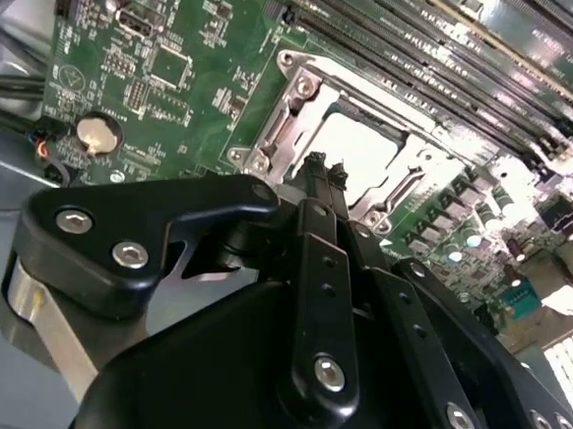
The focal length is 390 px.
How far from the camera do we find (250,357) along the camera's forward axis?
68mm

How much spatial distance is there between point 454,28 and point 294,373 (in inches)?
6.08

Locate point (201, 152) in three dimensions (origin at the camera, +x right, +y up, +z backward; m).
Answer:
(-0.044, 0.033, -0.203)

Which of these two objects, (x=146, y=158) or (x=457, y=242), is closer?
(x=146, y=158)

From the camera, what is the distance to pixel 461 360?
96mm

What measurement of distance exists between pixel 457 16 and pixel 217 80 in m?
0.105

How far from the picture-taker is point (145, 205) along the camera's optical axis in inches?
3.36

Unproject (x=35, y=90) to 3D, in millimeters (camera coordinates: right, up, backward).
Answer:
(-129, 64, -199)

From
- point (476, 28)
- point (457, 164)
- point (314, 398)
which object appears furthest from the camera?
point (457, 164)

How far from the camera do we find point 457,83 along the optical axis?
0.171 metres

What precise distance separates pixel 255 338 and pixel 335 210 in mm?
67

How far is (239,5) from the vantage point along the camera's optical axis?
0.159 m

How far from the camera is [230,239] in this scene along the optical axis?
108 mm

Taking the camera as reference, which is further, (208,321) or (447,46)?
(447,46)

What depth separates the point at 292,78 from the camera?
0.564 feet

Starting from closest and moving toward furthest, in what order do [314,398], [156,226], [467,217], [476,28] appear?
[314,398]
[156,226]
[476,28]
[467,217]

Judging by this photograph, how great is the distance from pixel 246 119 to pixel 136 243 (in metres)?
0.127

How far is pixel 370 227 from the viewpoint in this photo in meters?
0.221

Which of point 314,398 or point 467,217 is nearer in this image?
point 314,398

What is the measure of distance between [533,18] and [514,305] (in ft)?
0.583

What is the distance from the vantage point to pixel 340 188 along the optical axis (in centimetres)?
14.9

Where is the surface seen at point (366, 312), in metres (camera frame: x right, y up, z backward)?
(0.019, -0.024, -0.094)

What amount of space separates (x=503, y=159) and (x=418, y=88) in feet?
0.204
